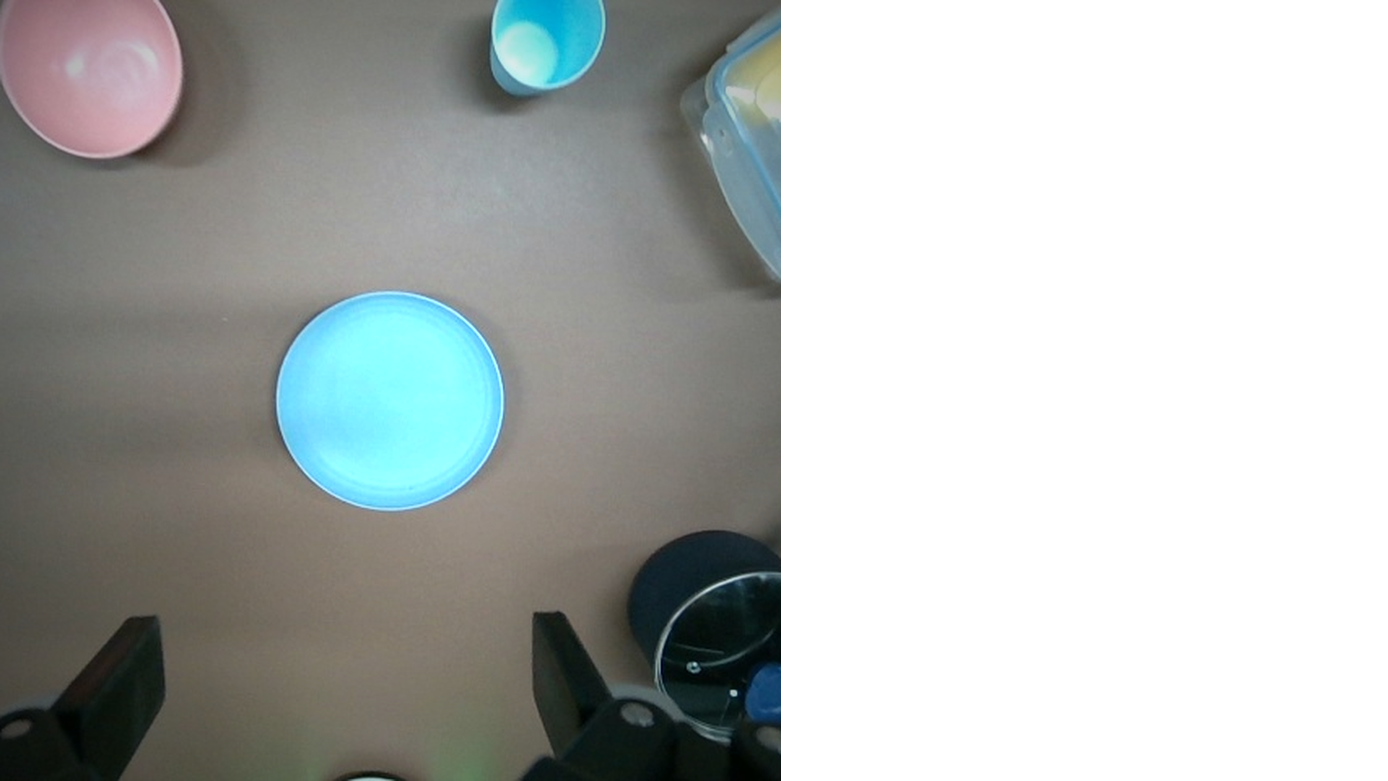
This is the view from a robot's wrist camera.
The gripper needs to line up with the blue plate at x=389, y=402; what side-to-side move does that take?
1.3 centimetres right
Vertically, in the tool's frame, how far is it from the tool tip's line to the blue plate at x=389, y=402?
0.3 centimetres up
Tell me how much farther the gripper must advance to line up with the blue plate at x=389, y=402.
Approx. 41.4 centimetres
